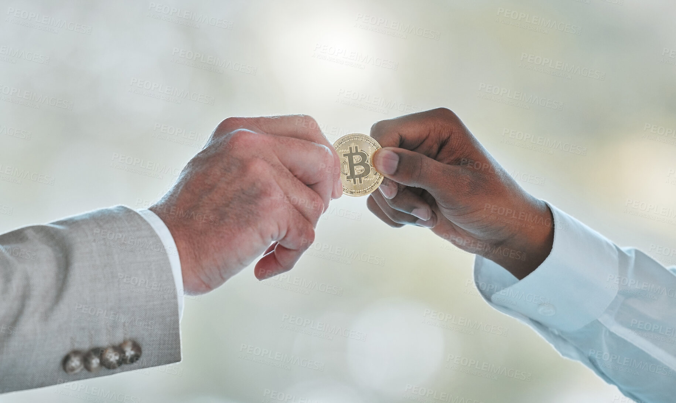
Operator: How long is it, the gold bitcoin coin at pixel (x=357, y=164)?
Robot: Probably 1.6 inches.
